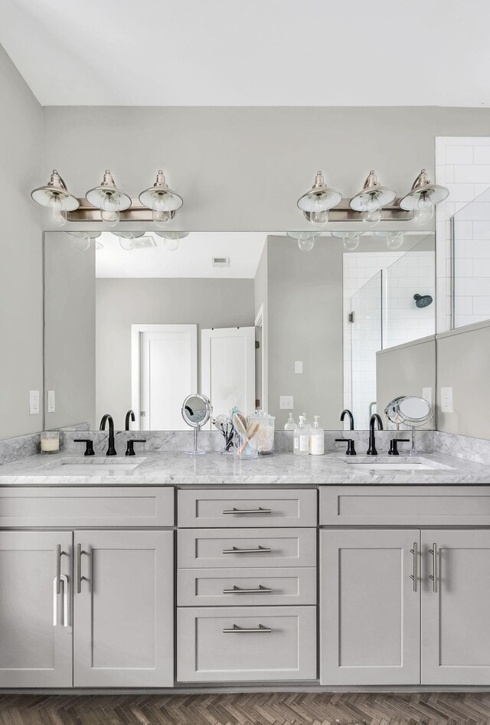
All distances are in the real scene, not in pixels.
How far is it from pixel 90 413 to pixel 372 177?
188cm

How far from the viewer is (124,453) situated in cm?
229

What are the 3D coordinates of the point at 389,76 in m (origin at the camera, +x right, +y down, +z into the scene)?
(0.70, -1.39, 2.15)

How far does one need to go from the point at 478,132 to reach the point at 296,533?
7.43 feet

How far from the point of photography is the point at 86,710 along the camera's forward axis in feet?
5.48

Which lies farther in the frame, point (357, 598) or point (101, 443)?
point (101, 443)

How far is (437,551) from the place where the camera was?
66.9 inches

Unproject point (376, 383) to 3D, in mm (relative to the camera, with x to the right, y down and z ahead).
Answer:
(702, 115, 2354)

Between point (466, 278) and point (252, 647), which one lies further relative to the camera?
point (466, 278)

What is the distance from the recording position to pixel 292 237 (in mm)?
2369

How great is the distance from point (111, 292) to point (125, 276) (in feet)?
0.37

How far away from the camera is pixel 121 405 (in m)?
2.35

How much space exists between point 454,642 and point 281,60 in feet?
8.49

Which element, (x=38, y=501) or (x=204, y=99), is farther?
(x=204, y=99)

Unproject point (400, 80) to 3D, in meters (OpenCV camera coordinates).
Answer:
(0.77, -1.39, 2.18)

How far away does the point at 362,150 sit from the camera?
2.37 m

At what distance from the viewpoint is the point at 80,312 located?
2.36 metres

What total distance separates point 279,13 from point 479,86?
1113mm

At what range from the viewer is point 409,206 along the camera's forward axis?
227cm

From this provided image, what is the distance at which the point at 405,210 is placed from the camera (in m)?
2.34

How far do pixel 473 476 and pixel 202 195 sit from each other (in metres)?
1.87
